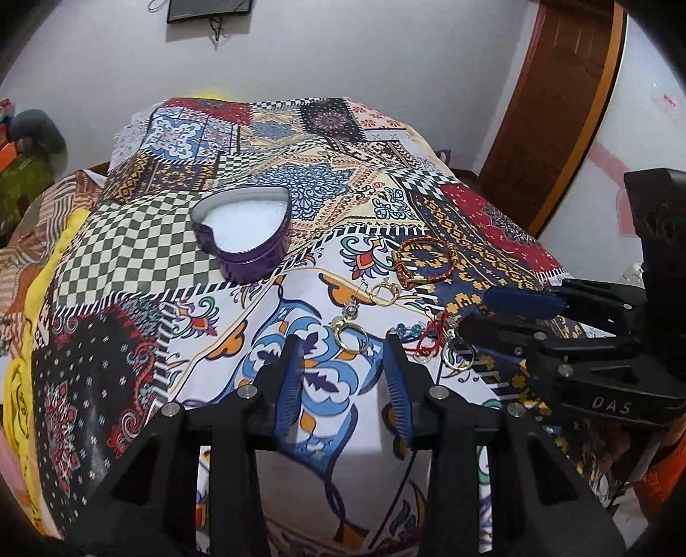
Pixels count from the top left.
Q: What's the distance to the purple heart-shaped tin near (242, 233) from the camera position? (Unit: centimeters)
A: 21.9 centimeters
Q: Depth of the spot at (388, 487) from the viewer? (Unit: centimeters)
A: 8.2 centimeters
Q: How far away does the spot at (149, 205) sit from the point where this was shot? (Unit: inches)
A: 9.8 inches
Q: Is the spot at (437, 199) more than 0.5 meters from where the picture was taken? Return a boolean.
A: False
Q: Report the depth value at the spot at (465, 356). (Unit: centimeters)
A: 14.3 centimeters
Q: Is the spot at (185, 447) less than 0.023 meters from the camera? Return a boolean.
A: False
